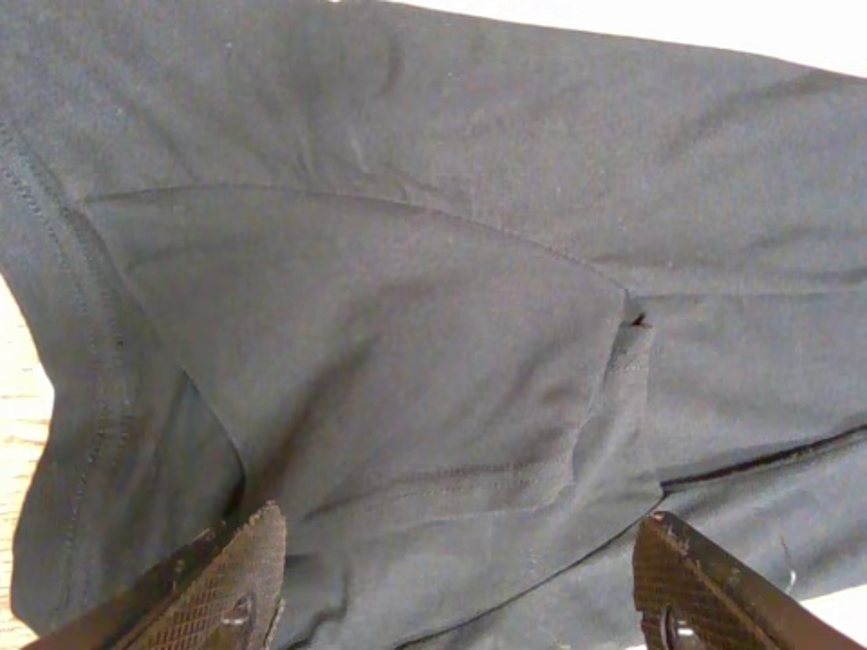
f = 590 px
sideways move to the garment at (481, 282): right 0.3 in
the garment forward separation from the gripper tips along the tool axis: 5.9 in
